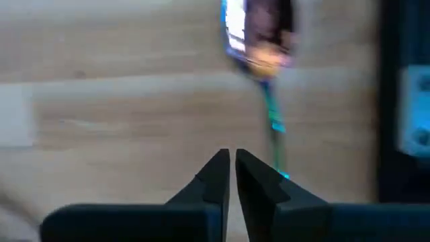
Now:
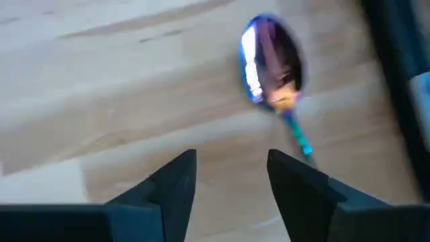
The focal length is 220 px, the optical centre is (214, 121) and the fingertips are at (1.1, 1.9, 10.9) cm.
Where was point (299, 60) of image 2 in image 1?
[293, 20]
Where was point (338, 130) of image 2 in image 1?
[315, 113]
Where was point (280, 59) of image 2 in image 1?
[271, 11]
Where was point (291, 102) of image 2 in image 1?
[273, 70]
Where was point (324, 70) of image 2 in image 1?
[319, 43]
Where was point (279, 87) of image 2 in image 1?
[263, 50]
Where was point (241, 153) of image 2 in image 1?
[206, 113]
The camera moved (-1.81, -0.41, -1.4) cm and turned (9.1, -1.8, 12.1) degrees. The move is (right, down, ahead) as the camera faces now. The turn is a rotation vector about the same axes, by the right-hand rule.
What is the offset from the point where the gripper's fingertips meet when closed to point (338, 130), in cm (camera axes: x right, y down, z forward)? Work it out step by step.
Match in image 1: (315, 113)
Lens distortion: small
Corrected for the turn = (315, 113) rotated by (-9.1, 1.8, -12.1) degrees = (323, 126)
Parallax in x = 323 − 338 = -15 px
Pixels from centre = 323 − 214 = 109 px
Depth = (focal length × move right − pixels from centre × move ahead) ÷ parallax = (220 × (-1.81) − 109 × (-1.4)) ÷ (-15) = (-398.2 − (-152.6)) ÷ (-15) = -245.6 ÷ (-15) = 16.4 cm
Right of the camera = (x − centre x) × depth ÷ focal length = (338 − 214) × 16.4 ÷ 220 = 9.2 cm
Down from the camera = (y − centre y) × depth ÷ focal length = (130 − 121) × 16.4 ÷ 220 = 0.7 cm
Offset = (right, down, depth) − fingertips = (9.2, 0.7, 16.4) − (1.1, 1.9, 10.9) = (8.1, -1.2, 5.5) cm
Between the fingers? no
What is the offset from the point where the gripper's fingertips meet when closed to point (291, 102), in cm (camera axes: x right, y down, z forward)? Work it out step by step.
Match in image 1: (273, 70)
Lens distortion: small
Corrected for the turn = (273, 70) rotated by (-9.1, 1.8, -12.1) degrees = (270, 94)
Parallax in x = 270 − 291 = -21 px
Pixels from centre = 270 − 214 = 56 px
Depth = (focal length × move right − pixels from centre × move ahead) ÷ parallax = (220 × (-1.81) − 56 × (-1.4)) ÷ (-21) = (-398.2 − (-78.4)) ÷ (-21) = -319.8 ÷ (-21) = 15.2 cm
Right of the camera = (x − centre x) × depth ÷ focal length = (291 − 214) × 15.2 ÷ 220 = 5.3 cm
Down from the camera = (y − centre y) × depth ÷ focal length = (102 − 121) × 15.2 ÷ 220 = -1.3 cm
Offset = (right, down, depth) − fingertips = (5.3, -1.3, 15.2) − (1.1, 1.9, 10.9) = (4.2, -3.2, 4.3) cm
Between the fingers? no
